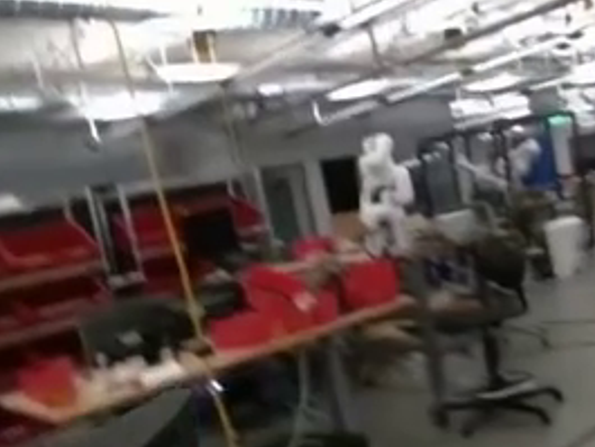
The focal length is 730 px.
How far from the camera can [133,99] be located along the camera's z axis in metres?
4.381

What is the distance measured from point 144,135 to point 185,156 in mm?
273

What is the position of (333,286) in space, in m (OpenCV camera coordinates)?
(0.166, 0.286, 3.240)

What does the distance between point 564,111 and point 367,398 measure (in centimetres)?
214.2

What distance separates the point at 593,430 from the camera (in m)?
3.094

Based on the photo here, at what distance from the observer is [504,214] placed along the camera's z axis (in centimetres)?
433.6

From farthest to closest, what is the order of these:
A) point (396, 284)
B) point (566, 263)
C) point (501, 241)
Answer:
point (566, 263)
point (501, 241)
point (396, 284)

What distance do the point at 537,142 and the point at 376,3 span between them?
1274mm

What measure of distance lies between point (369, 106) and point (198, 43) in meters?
1.105

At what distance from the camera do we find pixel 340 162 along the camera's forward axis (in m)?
4.568

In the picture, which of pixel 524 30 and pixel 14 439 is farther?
pixel 524 30

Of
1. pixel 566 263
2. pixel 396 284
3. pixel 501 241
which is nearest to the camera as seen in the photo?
pixel 396 284

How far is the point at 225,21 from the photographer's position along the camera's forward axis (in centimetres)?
417.2

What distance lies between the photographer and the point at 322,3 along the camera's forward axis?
436.0 centimetres

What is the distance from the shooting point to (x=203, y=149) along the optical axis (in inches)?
174.43

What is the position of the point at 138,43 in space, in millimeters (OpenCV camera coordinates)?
(-911, -1027, 4352)

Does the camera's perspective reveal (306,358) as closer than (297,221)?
Yes

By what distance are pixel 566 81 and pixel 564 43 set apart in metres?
0.223

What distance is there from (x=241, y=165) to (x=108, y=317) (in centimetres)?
176.3

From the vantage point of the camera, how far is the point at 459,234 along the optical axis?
378.5 centimetres

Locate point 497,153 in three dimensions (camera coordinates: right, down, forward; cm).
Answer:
(121.6, -41.6, 437.6)

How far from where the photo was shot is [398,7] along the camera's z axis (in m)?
4.405

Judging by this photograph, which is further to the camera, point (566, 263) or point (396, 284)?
point (566, 263)
